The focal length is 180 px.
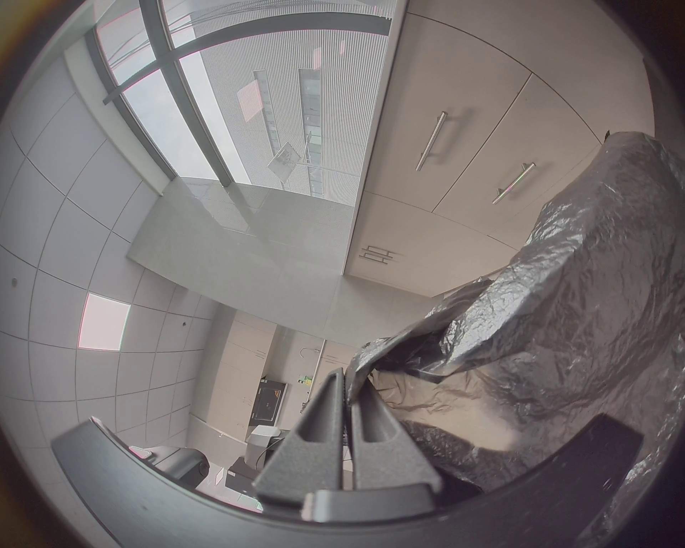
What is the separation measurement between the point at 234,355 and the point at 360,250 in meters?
2.40

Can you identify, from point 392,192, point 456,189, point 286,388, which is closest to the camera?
point 456,189

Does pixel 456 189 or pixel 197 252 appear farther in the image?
pixel 197 252

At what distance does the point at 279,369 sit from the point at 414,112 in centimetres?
289.9

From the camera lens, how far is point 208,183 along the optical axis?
4.328ft

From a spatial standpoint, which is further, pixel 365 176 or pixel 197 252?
pixel 197 252

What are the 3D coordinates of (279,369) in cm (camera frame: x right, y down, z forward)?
(-90.8, 136.5, 238.8)

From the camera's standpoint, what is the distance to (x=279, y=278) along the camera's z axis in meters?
1.16

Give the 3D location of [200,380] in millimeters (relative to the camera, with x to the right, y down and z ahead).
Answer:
(-2181, 1625, 2132)

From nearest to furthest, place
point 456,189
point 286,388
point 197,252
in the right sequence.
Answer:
point 456,189, point 197,252, point 286,388

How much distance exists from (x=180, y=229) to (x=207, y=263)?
470mm

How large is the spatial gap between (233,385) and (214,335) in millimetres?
787

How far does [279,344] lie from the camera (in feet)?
8.06

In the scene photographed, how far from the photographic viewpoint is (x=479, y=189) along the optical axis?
14.78 inches

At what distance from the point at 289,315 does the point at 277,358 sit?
68.16 inches

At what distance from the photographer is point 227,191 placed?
1318mm

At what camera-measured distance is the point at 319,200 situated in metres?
1.39

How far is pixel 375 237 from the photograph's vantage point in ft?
2.44

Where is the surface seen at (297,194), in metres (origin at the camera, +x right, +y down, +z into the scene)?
(-0.363, -0.637, 1.381)

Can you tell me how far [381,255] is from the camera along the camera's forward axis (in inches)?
34.17

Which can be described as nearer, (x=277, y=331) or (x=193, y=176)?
(x=193, y=176)

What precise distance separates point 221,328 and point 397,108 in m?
3.04

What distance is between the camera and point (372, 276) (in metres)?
1.17
